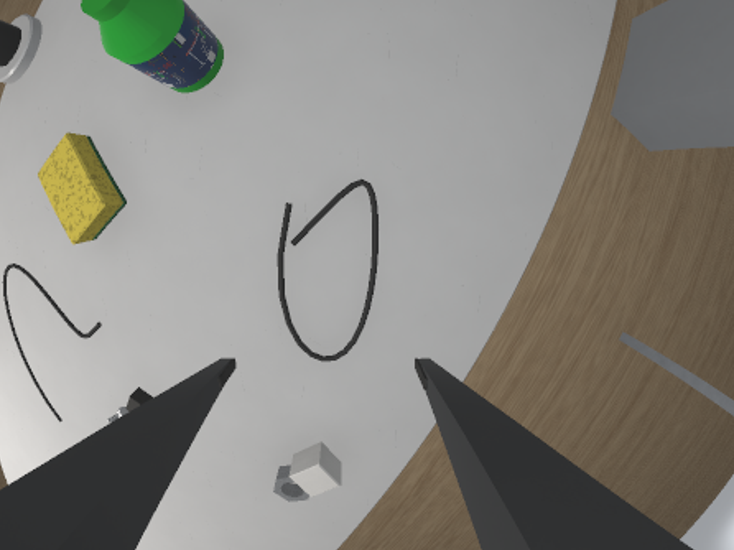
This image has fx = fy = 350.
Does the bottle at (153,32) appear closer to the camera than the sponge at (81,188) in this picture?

Yes.

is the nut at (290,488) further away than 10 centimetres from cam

Yes.

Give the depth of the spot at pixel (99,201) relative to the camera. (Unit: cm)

Approximately 22.2 centimetres.

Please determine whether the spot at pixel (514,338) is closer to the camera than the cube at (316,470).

No.

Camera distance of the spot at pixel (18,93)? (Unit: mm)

Approximately 214 millimetres.

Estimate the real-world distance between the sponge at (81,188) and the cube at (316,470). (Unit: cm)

Approximately 33.1 centimetres.

